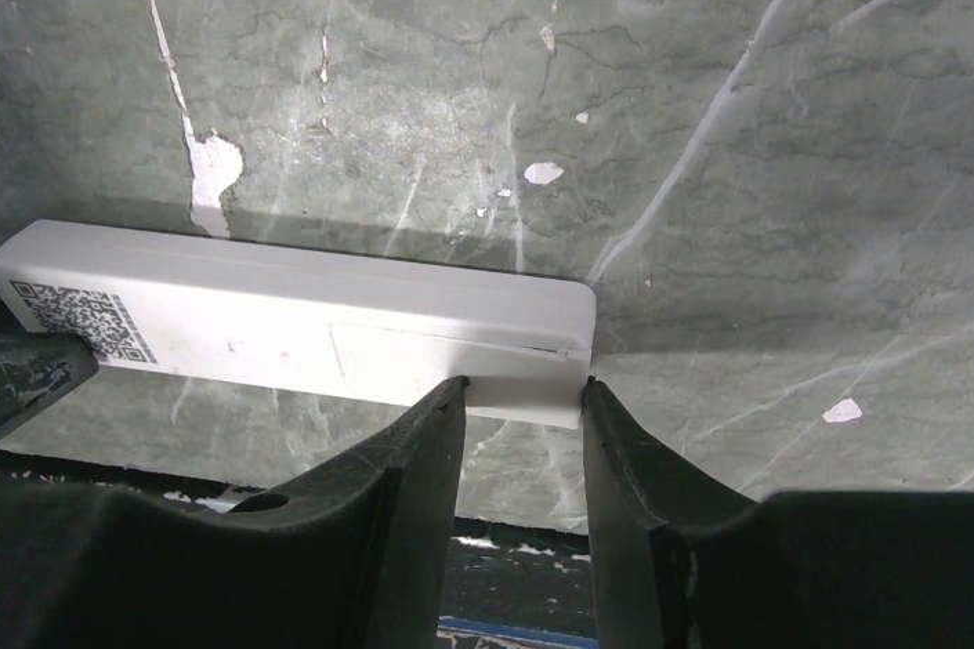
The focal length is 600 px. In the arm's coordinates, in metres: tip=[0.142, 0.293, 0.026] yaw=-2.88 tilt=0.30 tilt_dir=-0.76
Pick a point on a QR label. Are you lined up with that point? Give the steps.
QR label: pixel (87, 314)
Where the gripper would land: (521, 389)
Offset right in the picture ≈ -0.109 m
Offset up in the picture ≈ 0.016 m
Picture right, in the arm's axes = (cos(yaw), sin(yaw)) = (cos(-2.88), sin(-2.88)) = (-0.966, -0.259)
Picture up, in the arm's axes = (-sin(yaw), cos(yaw)) = (0.259, -0.966)
Move = offset right × picture right + offset up × picture up = -0.109 × (-0.966, -0.259) + 0.016 × (0.259, -0.966) = (0.109, 0.013) m
Target = tip + move = (0.142, 0.293) + (0.109, 0.013) = (0.251, 0.306) m
Distance to move = √(0.109² + 0.013²) = 0.110 m
Lined up (within 0.02 m)? 0.110 ≥ 0.02, so no
